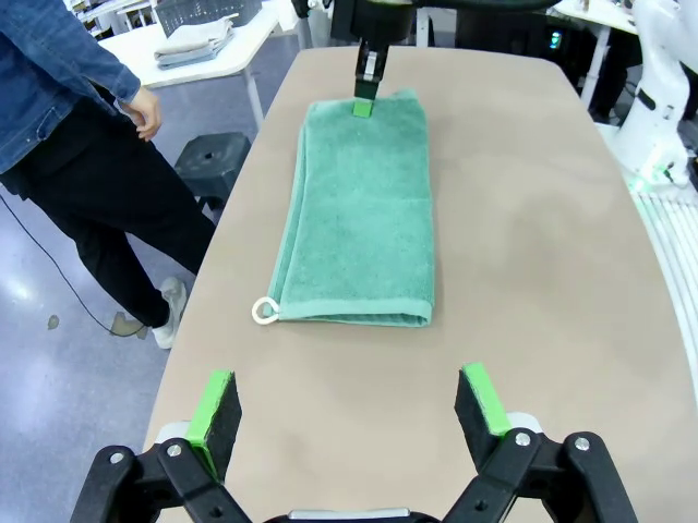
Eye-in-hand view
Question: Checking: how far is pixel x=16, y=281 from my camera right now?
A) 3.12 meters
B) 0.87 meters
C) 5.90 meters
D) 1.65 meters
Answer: D)

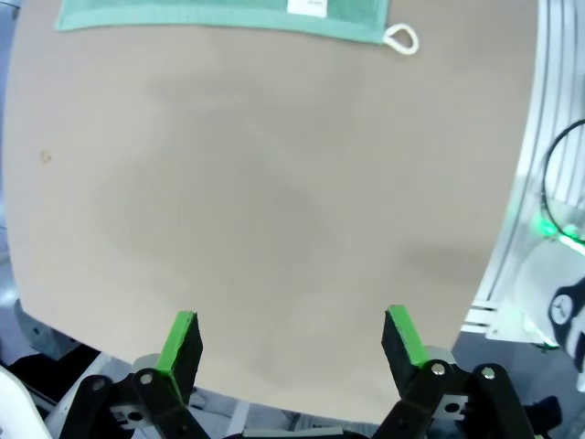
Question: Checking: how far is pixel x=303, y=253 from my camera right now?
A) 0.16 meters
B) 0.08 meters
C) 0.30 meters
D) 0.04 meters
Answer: C)

